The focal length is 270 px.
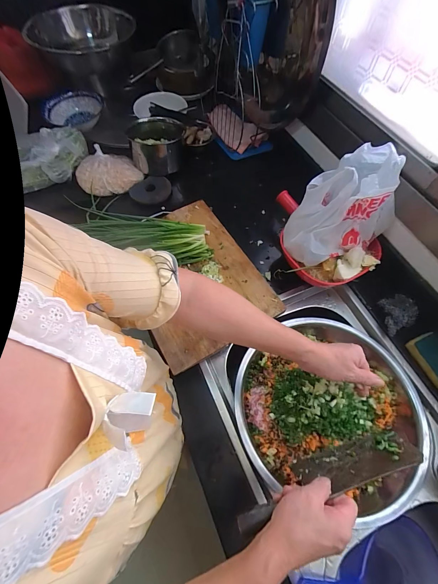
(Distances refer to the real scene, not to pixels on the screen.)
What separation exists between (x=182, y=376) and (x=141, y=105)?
0.91m

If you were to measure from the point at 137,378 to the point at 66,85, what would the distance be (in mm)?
1074

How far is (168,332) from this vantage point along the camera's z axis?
58.7cm

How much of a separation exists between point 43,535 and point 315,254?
57.7cm

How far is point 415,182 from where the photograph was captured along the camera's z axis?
52.6 centimetres

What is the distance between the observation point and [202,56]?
0.91 meters

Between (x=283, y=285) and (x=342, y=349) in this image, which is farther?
(x=283, y=285)

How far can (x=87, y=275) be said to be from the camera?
27.0 cm

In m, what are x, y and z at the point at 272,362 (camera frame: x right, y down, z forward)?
(0.121, 0.159, 0.611)

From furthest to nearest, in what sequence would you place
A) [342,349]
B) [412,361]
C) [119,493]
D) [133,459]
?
[412,361]
[342,349]
[133,459]
[119,493]

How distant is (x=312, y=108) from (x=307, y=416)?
75.6cm

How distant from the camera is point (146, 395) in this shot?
261 millimetres

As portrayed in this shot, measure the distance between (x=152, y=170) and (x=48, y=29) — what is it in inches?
21.07

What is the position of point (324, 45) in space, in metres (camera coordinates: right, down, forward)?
(0.242, -0.566, 0.621)

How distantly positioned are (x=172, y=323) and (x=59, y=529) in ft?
1.35

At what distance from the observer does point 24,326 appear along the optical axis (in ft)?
0.67

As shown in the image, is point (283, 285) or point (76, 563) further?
point (283, 285)

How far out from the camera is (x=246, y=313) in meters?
0.39

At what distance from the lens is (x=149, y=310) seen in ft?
1.10

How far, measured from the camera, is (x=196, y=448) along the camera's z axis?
519 millimetres

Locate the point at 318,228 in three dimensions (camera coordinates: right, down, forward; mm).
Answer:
(212, -134, 576)

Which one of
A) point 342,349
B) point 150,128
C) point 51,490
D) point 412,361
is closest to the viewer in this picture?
point 51,490

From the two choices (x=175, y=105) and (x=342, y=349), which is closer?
(x=342, y=349)
